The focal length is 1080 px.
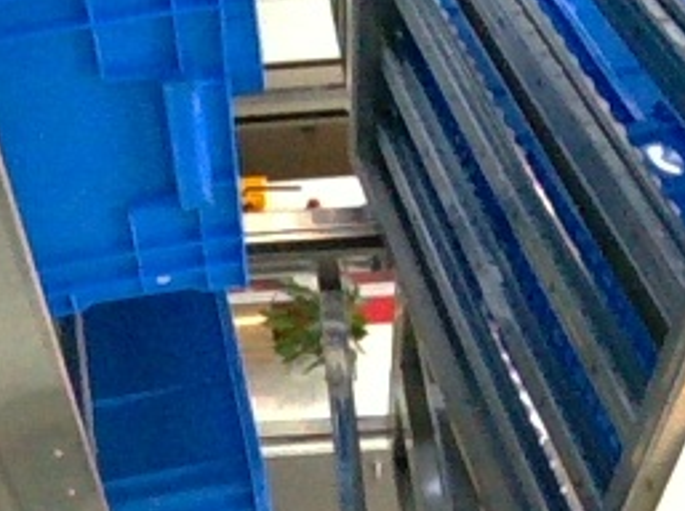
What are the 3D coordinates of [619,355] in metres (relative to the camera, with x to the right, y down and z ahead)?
(0.255, 0.096, 1.037)

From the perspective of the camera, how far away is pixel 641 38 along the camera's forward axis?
0.892 m

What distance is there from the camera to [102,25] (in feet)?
2.147

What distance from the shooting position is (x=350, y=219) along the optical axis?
179.6 centimetres

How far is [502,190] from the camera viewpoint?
1270 millimetres

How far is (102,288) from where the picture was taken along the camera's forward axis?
0.801 metres

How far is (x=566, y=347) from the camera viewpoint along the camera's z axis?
4.021 feet

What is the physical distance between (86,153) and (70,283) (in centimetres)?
11.9

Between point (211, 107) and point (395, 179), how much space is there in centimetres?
106.3

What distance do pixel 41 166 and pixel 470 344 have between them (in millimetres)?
842

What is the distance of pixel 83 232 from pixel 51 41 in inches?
5.99

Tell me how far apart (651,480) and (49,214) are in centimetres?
53.9

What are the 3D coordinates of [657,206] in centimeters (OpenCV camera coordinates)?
(25.3, -3.8, 92.7)

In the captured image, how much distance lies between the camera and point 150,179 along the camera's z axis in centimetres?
73.8

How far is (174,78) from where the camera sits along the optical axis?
677mm

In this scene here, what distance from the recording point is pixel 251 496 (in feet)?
3.241

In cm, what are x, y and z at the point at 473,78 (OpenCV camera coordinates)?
(15.4, -21.4, 138.4)
